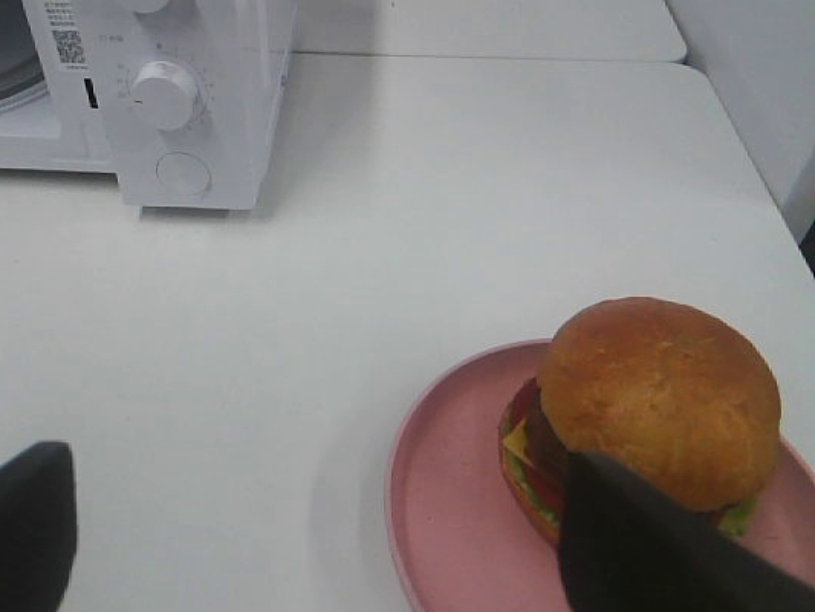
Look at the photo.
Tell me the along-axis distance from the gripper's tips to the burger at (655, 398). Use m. ~0.131m
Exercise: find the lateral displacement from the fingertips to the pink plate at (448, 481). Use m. Right: 0.063m
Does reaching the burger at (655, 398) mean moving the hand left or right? Right
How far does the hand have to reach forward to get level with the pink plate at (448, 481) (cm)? ~21.2cm
